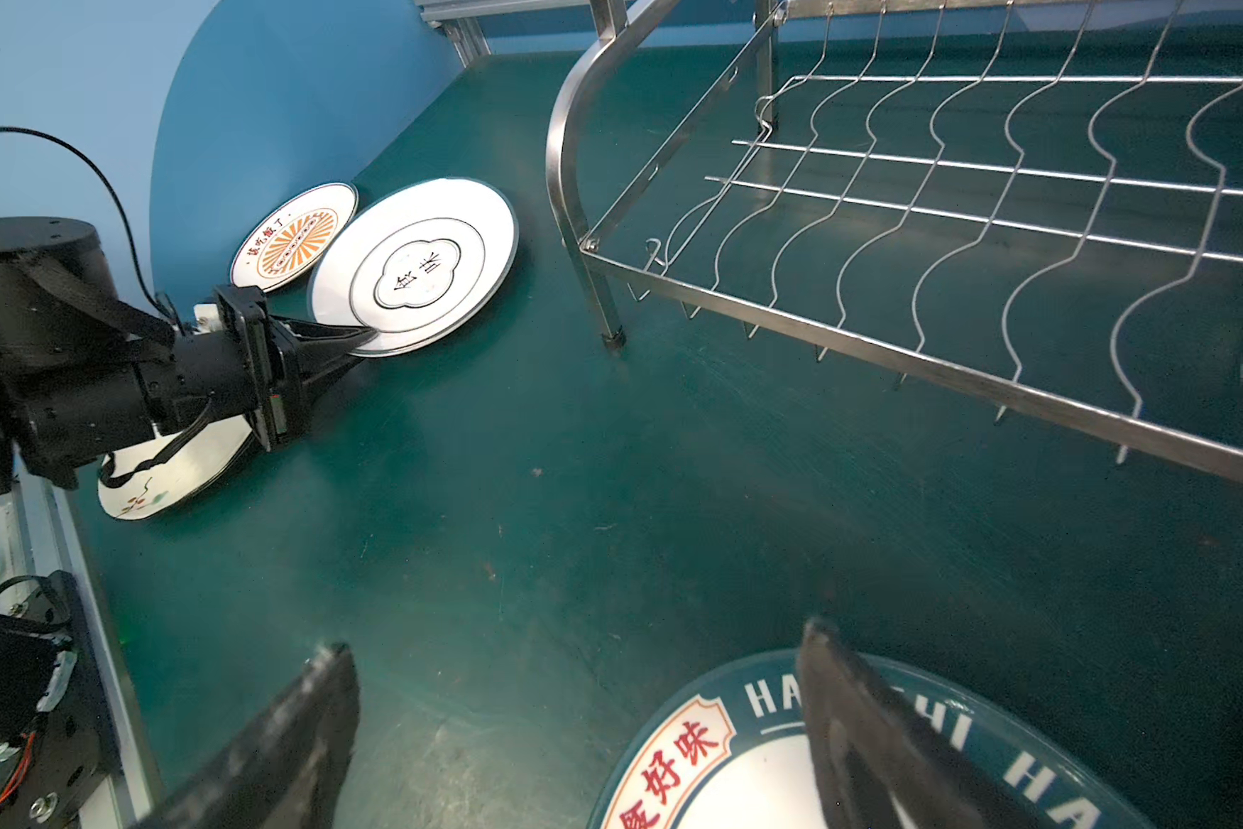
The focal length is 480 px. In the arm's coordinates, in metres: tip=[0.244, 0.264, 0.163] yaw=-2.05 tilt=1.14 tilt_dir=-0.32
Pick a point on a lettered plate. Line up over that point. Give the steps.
Lettered plate: at (715, 813)
Spot straight below the gripper: (669, 733)
Offset right in the picture ≈ 0.012 m
Offset up in the picture ≈ -0.024 m
Picture right, in the arm's axes = (cos(yaw), sin(yaw)) = (cos(-2.05), sin(-2.05)) = (-0.461, -0.887)
Picture up, in the arm's axes = (-sin(yaw), cos(yaw)) = (0.887, -0.461)
Move = offset right × picture right + offset up × picture up = 0.012 × (-0.461, -0.887) + (-0.024) × (0.887, -0.461) = (-0.027, 0.000) m
Target = tip + move = (0.244, 0.264) + (-0.027, 0.000) = (0.217, 0.264) m
Distance to move = √((-0.027)² + 0.000²) = 0.027 m
Already lined up (within 0.02 m)? 0.027 ≥ 0.02, so no
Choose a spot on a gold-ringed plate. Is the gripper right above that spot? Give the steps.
Gold-ringed plate: at (414, 271)
Spot straight below the gripper: (669, 733)
Offset right in the picture ≈ -0.200 m
Offset up in the picture ≈ 0.352 m
Picture right, in the arm's axes = (cos(yaw), sin(yaw)) = (cos(-2.05), sin(-2.05)) = (-0.461, -0.887)
Picture up, in the arm's axes = (-sin(yaw), cos(yaw)) = (0.887, -0.461)
Move = offset right × picture right + offset up × picture up = -0.200 × (-0.461, -0.887) + 0.352 × (0.887, -0.461) = (0.404, 0.015) m
Target = tip + move = (0.244, 0.264) + (0.404, 0.015) = (0.648, 0.279) m
Distance to move = √(0.404² + 0.015²) = 0.404 m
Lined up (within 0.02 m)? 0.404 ≥ 0.02, so no
